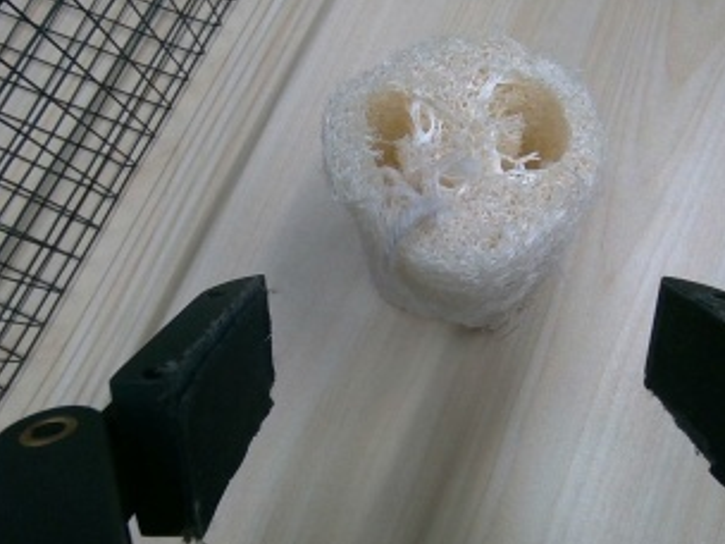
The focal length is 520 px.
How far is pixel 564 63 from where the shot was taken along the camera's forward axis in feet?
0.64

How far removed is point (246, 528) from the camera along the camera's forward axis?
0.17 meters

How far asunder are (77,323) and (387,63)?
0.15 meters

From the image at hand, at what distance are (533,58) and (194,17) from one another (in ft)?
0.52

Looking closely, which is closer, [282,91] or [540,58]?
[540,58]

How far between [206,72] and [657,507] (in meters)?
0.23

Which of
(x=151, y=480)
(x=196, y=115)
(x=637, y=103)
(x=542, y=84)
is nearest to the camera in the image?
(x=151, y=480)

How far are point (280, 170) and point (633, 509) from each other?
0.17 meters

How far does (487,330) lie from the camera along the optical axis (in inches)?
6.92

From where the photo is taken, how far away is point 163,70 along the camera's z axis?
0.705 ft

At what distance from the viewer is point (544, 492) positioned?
16.2 centimetres

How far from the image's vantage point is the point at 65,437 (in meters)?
0.07

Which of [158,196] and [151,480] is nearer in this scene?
[151,480]

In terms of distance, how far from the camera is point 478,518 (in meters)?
0.16

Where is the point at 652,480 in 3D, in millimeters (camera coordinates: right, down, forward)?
(94, 68, 159)

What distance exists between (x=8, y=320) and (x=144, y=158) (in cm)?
7.4

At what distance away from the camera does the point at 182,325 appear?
3.20 inches

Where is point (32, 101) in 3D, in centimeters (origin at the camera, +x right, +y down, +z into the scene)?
(-13.0, -6.8, 21.8)

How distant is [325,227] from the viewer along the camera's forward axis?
192 mm

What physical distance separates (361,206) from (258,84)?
12.8 centimetres

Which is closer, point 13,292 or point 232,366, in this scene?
point 232,366

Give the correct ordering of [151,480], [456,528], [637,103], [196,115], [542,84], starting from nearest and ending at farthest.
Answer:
[151,480] → [542,84] → [456,528] → [637,103] → [196,115]

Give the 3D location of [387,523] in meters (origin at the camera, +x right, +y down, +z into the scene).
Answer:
(0.008, 0.082, 0.167)
